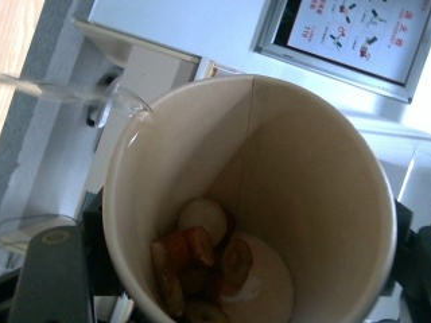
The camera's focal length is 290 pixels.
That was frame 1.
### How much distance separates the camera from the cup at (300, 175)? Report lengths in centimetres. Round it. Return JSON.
{"estimate_cm": 11}

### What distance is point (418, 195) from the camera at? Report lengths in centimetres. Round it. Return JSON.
{"estimate_cm": 162}

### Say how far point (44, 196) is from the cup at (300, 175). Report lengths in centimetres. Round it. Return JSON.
{"estimate_cm": 196}

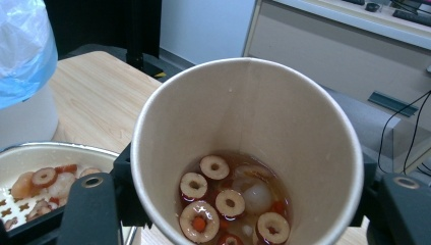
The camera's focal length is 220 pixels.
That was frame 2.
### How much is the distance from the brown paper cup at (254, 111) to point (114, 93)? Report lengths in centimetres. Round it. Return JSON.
{"estimate_cm": 44}

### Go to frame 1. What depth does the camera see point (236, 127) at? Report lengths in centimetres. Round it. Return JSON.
{"estimate_cm": 11}

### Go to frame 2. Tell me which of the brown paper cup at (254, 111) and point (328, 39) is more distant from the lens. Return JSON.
{"estimate": "point (328, 39)"}

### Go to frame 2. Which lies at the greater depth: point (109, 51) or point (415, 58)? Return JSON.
{"estimate": "point (109, 51)"}

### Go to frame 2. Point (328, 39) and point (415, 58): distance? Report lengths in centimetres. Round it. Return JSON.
{"estimate_cm": 39}

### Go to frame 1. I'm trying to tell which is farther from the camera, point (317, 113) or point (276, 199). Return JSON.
{"estimate": "point (276, 199)"}

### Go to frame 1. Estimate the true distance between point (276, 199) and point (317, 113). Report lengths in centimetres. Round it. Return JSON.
{"estimate_cm": 5}

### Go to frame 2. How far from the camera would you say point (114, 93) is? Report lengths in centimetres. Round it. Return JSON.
{"estimate_cm": 48}

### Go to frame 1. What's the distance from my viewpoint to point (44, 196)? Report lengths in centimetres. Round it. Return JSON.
{"estimate_cm": 174}

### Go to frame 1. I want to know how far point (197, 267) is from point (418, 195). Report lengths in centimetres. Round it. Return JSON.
{"estimate_cm": 189}

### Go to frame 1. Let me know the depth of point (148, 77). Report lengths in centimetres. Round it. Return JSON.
{"estimate_cm": 143}

